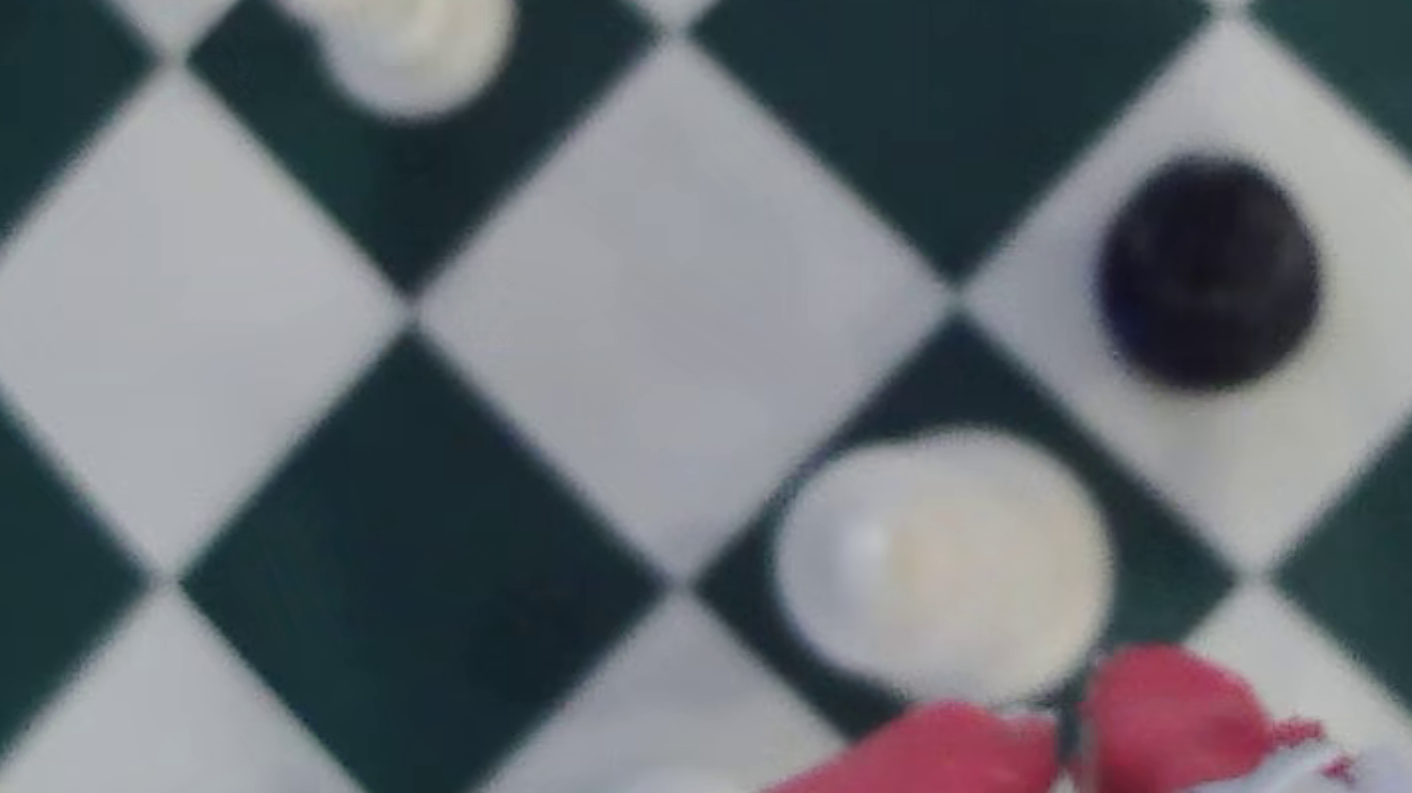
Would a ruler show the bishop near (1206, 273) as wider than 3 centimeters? No.
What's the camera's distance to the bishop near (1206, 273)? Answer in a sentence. The z-distance from the camera to the bishop near (1206, 273) is 0.198 meters.
